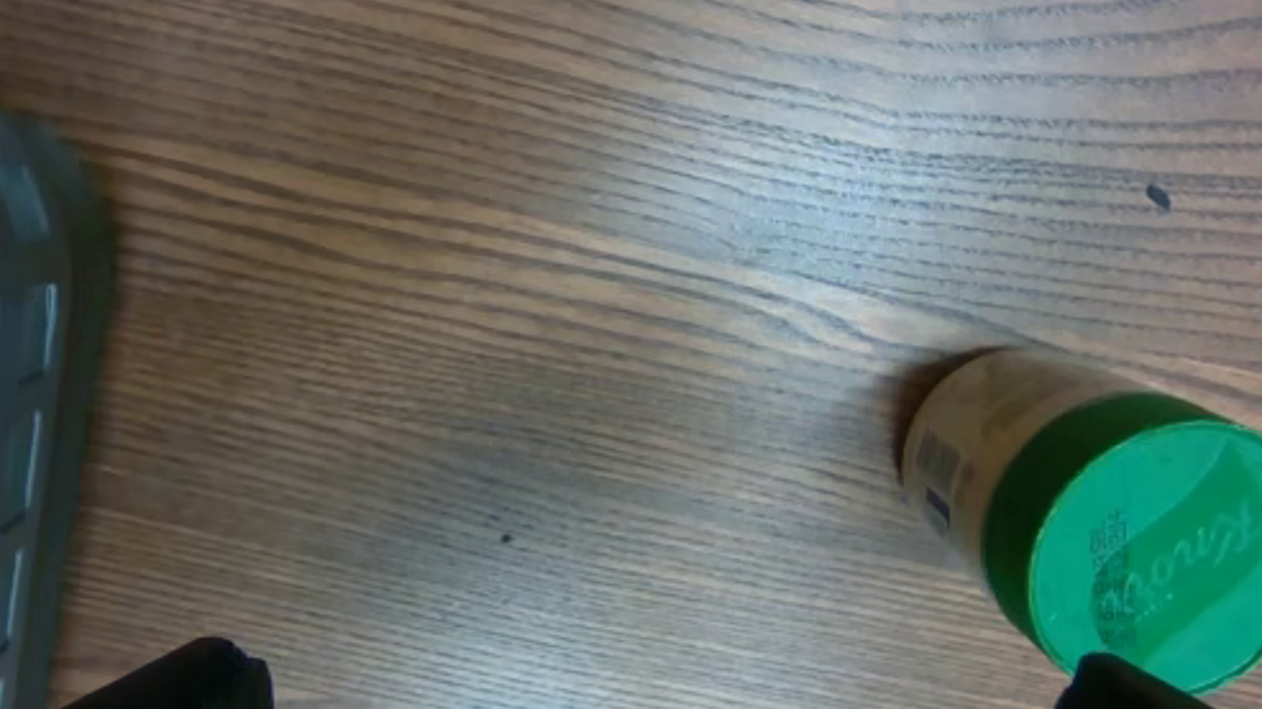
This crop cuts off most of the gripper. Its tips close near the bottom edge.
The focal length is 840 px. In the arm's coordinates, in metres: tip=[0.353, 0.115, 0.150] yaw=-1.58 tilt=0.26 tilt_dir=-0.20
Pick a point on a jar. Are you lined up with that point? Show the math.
Jar: pixel (1127, 510)
Spot straight below the gripper: (629, 401)
Offset right in the image ~ 0.103 m
Offset up in the image ~ -0.005 m
Image right, in the arm's axes = (cos(yaw), sin(yaw)) = (cos(-1.58), sin(-1.58)) = (-0.009, -1.000)
Image up, in the arm's axes = (-sin(yaw), cos(yaw)) = (1.000, -0.009)
Move = offset right * image right + offset up * image up = 0.103 * (-0.009, -1.000) + (-0.005) * (1.000, -0.009) = (-0.006, -0.103) m
Target = tip + move = (0.353, 0.115) + (-0.006, -0.103) = (0.347, 0.012) m
Length of the move = sqrt((-0.006)**2 + (-0.103)**2) = 0.103 m
Lined up (within 0.02 m)? 0.103 >= 0.02, so no
